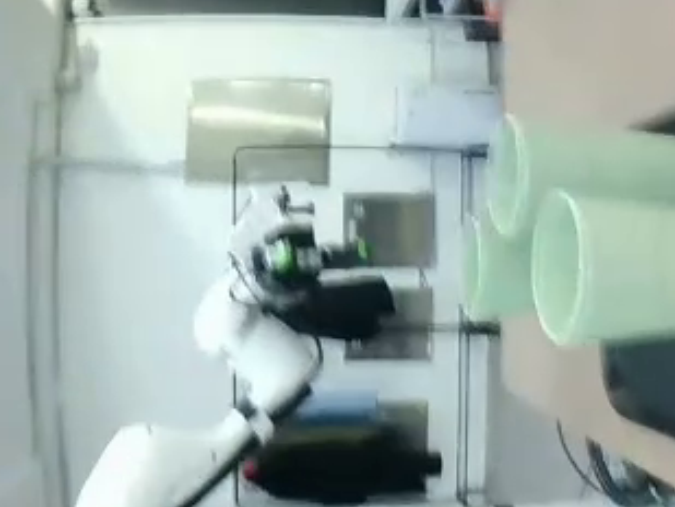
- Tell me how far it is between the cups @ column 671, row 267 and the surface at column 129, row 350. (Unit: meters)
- 4.069 meters
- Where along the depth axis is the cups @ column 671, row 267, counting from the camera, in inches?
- 15.9 inches
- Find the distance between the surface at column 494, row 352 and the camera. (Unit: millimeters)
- 4372 millimeters
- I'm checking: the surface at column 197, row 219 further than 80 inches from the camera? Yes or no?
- yes
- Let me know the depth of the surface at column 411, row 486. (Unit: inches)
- 163.9 inches
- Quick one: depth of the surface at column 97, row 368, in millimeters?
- 4203 millimeters
